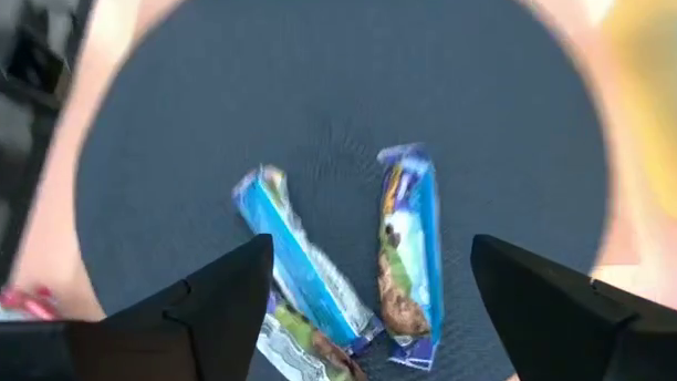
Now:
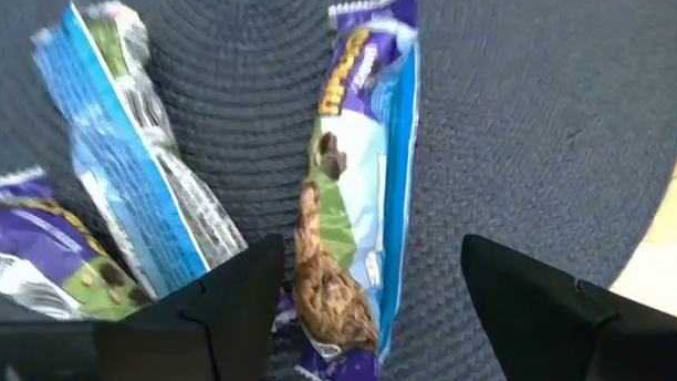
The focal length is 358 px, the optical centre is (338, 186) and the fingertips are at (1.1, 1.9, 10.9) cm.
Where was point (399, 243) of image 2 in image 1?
[438, 279]
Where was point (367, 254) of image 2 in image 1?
[419, 287]
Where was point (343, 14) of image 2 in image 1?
[386, 158]
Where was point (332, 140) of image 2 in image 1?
[391, 227]
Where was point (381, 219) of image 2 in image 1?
[424, 267]
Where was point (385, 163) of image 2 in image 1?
[422, 234]
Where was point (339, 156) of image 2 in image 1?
[396, 235]
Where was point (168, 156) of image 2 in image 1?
[309, 245]
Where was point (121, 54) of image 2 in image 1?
[280, 194]
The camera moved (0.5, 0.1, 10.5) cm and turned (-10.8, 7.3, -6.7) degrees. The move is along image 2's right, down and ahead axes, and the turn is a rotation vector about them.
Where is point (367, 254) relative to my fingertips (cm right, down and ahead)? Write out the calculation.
Same point in image 1: (419, 287)
Lens distortion: small
Corrected for the turn = (419, 287) rotated by (10.8, -7.3, 6.7) degrees = (362, 222)
Disparity in y = 222 - 254 = -32 px
Pixels from centre = 222 - 186 = 36 px
Depth = (focal length * move down - pixels from centre * move ahead) / disparity = (358 * 0.1 - 36 * 10.5) / (-32) = (35.8 - 378) / (-32) = -342.2 / (-32) = 10.7 cm
Right of the camera = (x - centre x) * depth / focal length = (367 - 338) * 10.7 / 358 = 0.9 cm
Down from the camera = (y - centre y) * depth / focal length = (254 - 186) * 10.7 / 358 = 2.0 cm
Offset = (right, down, depth) - fingertips = (0.9, 2.0, 10.7) - (1.1, 1.9, 10.9) = (-0.2, 0.1, -0.2) cm
Would closing now pinch that exact spot? yes
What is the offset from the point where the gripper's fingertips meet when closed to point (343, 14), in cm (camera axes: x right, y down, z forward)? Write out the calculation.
Same point in image 1: (386, 158)
Lens distortion: small
Corrected for the turn = (386, 158) rotated by (10.8, -7.3, 6.7) degrees = (348, 92)
Disparity in y = 92 - 14 = 78 px
Pixels from centre = 92 - 186 = -94 px
Depth = (focal length * move down - pixels from centre * move ahead) / disparity = (358 * 0.1 - (-94) * 10.5) / 78 = (35.8 - (-987)) / 78 = 1022.8 / 78 = 13.1 cm
Right of the camera = (x - centre x) * depth / focal length = (343 - 338) * 13.1 / 358 = 0.2 cm
Down from the camera = (y - centre y) * depth / focal length = (14 - 186) * 13.1 / 358 = -6.3 cm
Offset = (right, down, depth) - fingertips = (0.2, -6.3, 13.1) - (1.1, 1.9, 10.9) = (-0.9, -8.2, 2.2) cm
Would closing now pinch that exact spot? no
